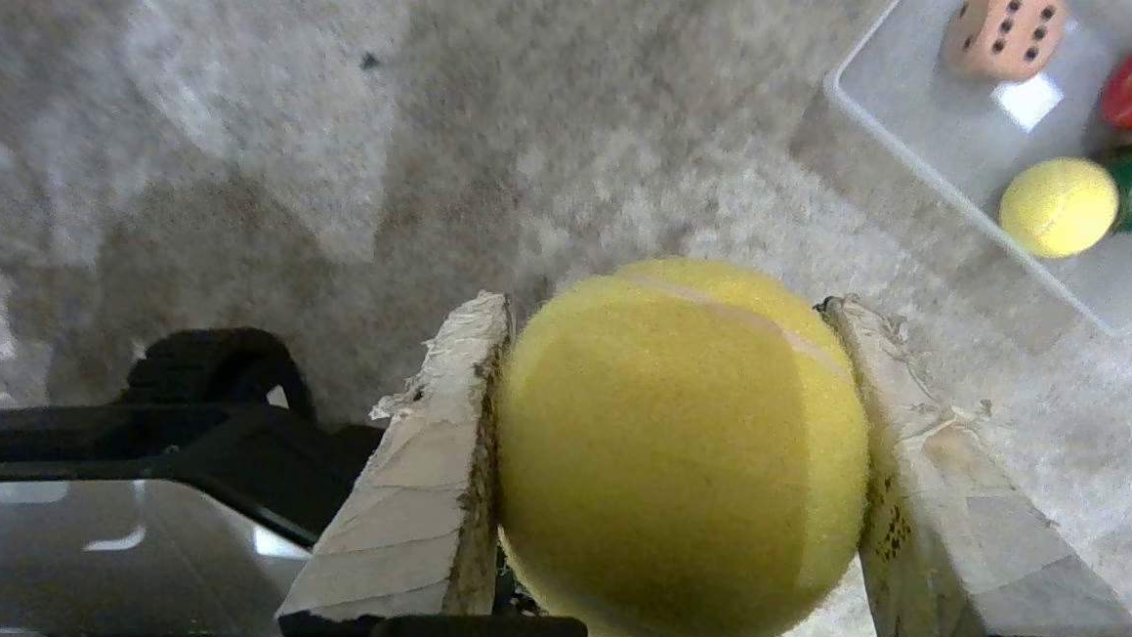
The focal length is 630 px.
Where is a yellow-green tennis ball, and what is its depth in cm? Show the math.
Location: (1062, 198)
Endpoints: (1058, 159), (1058, 257)
Apparent size = 257 − 159 = 98 px
Physical size ≈ 6.3 cm
Depth = focal length × physical size ÷ apparent size = 630 × 6.3 ÷ 98 = 40.5 cm
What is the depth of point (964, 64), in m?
0.387
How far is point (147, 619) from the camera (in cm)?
30.6
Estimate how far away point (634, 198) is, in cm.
46.2
